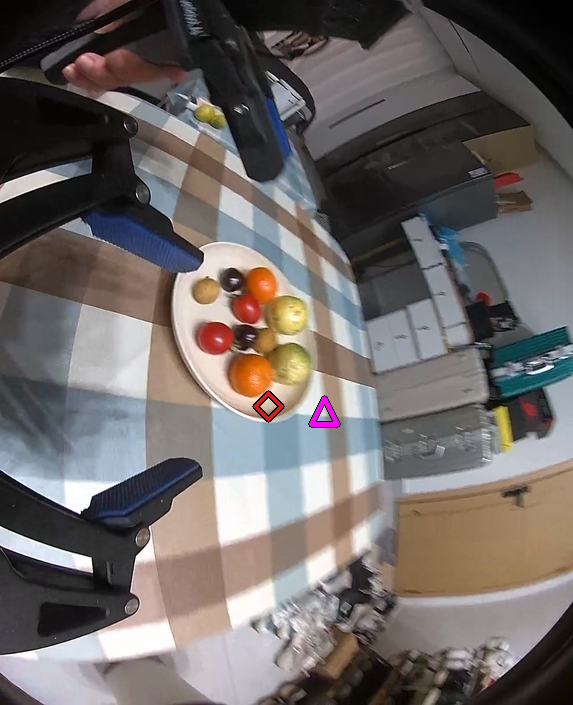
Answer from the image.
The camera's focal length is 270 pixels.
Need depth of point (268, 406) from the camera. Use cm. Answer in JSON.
{"value_cm": 29.5}
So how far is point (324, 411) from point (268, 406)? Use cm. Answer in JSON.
{"value_cm": 13.6}
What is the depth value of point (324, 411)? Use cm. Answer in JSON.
{"value_cm": 39.9}
